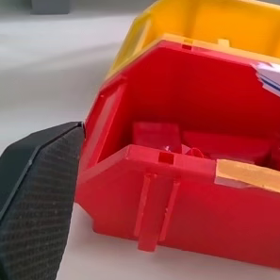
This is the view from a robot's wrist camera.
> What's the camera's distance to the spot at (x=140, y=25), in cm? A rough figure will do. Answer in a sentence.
In camera coordinates, the spot at (x=140, y=25) has a depth of 35 cm.
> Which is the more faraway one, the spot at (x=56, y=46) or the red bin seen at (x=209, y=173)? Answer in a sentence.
Out of the spot at (x=56, y=46) and the red bin seen at (x=209, y=173), the one further from the camera is the spot at (x=56, y=46).
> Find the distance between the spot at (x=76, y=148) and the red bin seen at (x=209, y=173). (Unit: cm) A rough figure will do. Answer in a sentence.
Measured in 3D, the distance from the spot at (x=76, y=148) to the red bin seen at (x=209, y=173) is 8 cm.
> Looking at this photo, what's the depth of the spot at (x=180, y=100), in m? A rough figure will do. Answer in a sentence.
From where the picture was taken, the spot at (x=180, y=100) is about 0.26 m away.
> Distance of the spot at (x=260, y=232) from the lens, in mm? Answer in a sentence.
The camera is separated from the spot at (x=260, y=232) by 189 mm.
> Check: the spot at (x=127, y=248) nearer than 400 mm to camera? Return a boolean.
true
